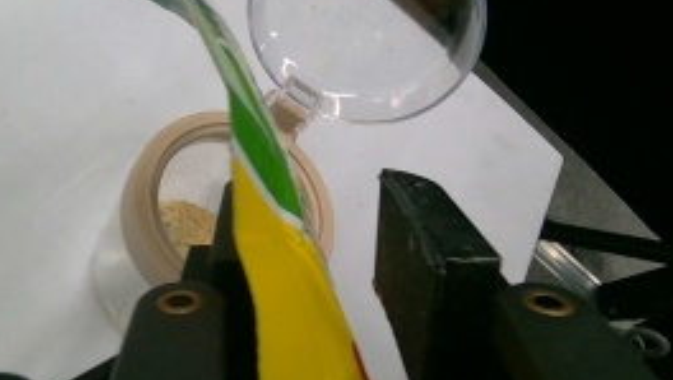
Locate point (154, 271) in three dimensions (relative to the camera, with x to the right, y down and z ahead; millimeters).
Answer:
(-62, 28, 181)

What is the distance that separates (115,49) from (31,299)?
0.486ft

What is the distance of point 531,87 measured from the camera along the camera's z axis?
1.253 metres

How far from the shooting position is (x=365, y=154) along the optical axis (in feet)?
1.215

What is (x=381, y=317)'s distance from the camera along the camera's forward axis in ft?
1.074

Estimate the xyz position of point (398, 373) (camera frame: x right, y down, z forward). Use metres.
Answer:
(0.035, 0.105, 0.318)

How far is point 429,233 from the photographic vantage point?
0.279 feet

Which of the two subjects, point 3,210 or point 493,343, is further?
point 3,210

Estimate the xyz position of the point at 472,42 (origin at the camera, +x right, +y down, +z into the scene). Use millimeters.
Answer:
(44, -49, 190)

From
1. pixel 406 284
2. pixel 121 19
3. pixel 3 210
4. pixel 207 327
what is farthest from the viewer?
pixel 121 19

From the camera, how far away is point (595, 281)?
1.516 meters

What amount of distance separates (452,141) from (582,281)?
4.055ft

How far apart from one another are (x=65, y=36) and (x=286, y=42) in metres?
0.158

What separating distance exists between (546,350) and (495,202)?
0.362 m

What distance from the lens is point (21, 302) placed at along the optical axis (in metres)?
0.228

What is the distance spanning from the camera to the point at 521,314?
0.074 m

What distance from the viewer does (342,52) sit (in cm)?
20.7

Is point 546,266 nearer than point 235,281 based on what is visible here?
No

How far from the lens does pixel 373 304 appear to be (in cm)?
32.8

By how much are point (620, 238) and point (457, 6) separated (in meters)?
1.373

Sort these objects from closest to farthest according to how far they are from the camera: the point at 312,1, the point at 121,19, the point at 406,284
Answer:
the point at 406,284
the point at 312,1
the point at 121,19

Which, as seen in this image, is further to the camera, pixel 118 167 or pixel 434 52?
pixel 118 167

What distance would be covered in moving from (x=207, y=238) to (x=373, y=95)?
0.127 m
